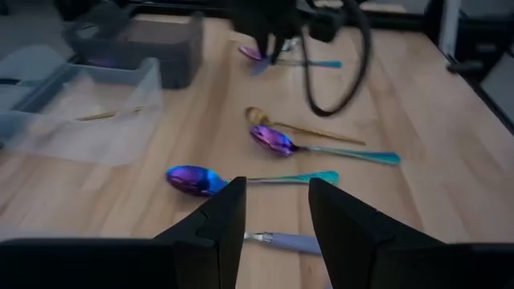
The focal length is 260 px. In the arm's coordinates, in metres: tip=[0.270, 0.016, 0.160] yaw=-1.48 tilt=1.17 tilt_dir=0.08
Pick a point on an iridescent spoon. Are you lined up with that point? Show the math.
Iridescent spoon: pixel (274, 140)
Going straight down, the gripper lands: below the picture
Gap right in the picture ≈ 0.013 m
Gap up in the picture ≈ 0.184 m
Picture right, in the arm's axes = (cos(yaw), sin(yaw)) = (cos(-1.48), sin(-1.48)) = (0.091, -0.996)
Picture up, in the arm's axes = (-sin(yaw), cos(yaw)) = (0.996, 0.091)
Move = gap right · picture right + gap up · picture up = 0.013 · (0.091, -0.996) + 0.184 · (0.996, 0.091) = (0.184, 0.004) m
Target = tip + move = (0.270, 0.016) + (0.184, 0.004) = (0.454, 0.020) m
Distance to move = √(0.184² + 0.004²) = 0.184 m
Lined up (within 0.02 m)? 0.184 ≥ 0.02, so no
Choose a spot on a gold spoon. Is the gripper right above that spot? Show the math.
Gold spoon: pixel (255, 116)
Going straight down, the gripper lands: below the picture
Gap right in the picture ≈ -0.012 m
Gap up in the picture ≈ 0.237 m
Picture right, in the arm's axes = (cos(yaw), sin(yaw)) = (cos(-1.48), sin(-1.48)) = (0.091, -0.996)
Picture up, in the arm's axes = (-sin(yaw), cos(yaw)) = (0.996, 0.091)
Move = gap right · picture right + gap up · picture up = -0.012 · (0.091, -0.996) + 0.237 · (0.996, 0.091) = (0.235, 0.034) m
Target = tip + move = (0.270, 0.016) + (0.235, 0.034) = (0.505, 0.050) m
Distance to move = √(0.235² + 0.034²) = 0.237 m
Lined up (within 0.02 m)? 0.237 ≥ 0.02, so no
